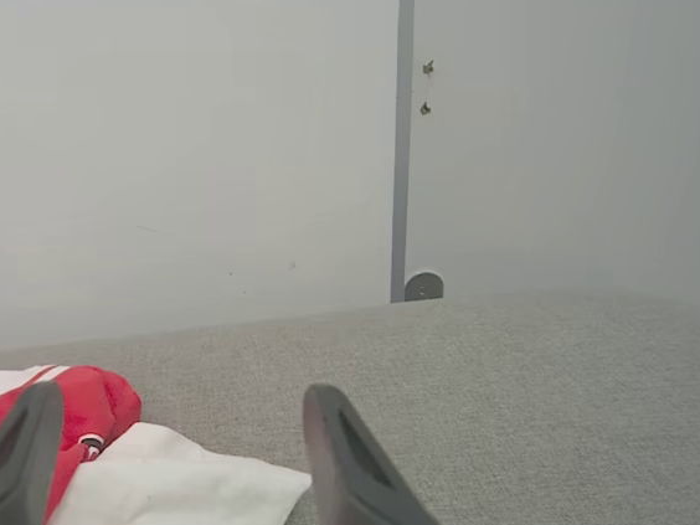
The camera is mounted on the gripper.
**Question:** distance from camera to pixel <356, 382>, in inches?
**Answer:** I'd estimate 14.5 in.

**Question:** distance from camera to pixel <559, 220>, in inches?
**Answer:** I'd estimate 29.2 in.

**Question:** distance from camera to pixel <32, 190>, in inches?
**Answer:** I'd estimate 21.2 in.

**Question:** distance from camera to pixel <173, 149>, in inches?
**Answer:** I'd estimate 22.1 in.

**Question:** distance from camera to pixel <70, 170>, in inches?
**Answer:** I'd estimate 21.3 in.

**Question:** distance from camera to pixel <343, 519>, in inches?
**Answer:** I'd estimate 3.3 in.

